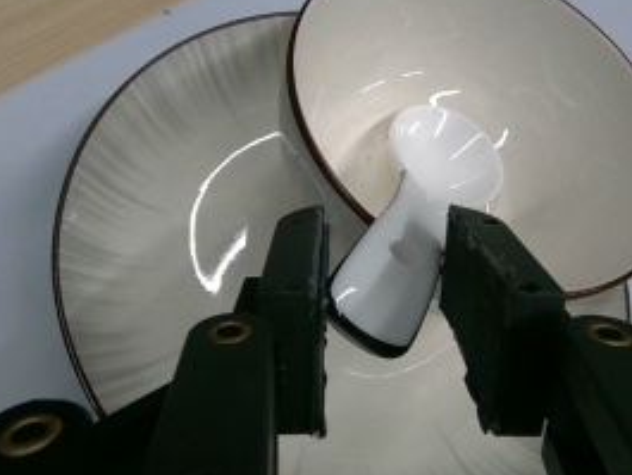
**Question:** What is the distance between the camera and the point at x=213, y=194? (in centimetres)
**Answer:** 18.0

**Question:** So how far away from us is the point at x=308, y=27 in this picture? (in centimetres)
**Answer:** 13.7

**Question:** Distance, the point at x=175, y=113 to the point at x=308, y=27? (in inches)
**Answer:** 2.4

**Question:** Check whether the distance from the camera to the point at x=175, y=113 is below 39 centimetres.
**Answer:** Yep.

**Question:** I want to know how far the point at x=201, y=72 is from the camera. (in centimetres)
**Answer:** 18.0

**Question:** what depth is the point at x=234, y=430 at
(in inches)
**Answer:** 2.1

